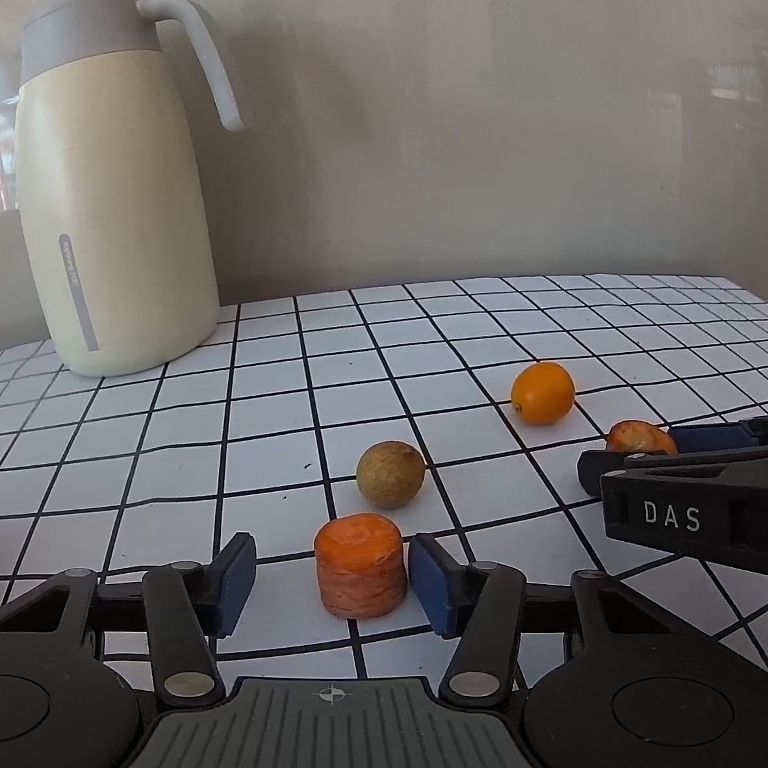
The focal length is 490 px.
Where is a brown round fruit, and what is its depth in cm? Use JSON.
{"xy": [390, 473], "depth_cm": 18.2}
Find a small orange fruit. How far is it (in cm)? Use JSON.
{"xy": [542, 392], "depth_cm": 21.7}
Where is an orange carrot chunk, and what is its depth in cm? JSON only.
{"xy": [360, 574], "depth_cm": 13.9}
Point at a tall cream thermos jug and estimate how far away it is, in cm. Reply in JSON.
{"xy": [117, 186], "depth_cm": 24.6}
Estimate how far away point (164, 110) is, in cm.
24.6
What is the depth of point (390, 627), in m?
0.149
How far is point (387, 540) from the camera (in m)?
0.143
